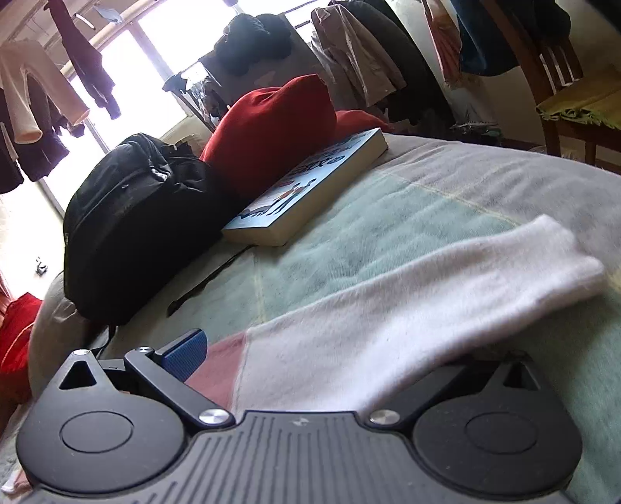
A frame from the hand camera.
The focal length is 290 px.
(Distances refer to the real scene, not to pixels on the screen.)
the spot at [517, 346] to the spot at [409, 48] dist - 168.4 centimeters.
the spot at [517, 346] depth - 8.8 centimeters.
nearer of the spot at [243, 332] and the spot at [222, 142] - The spot at [243, 332].
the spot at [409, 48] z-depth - 114.8 centimeters.
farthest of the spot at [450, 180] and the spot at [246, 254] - The spot at [246, 254].
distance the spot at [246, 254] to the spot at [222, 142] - 36.0 centimeters.
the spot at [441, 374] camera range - 7.3 centimeters.
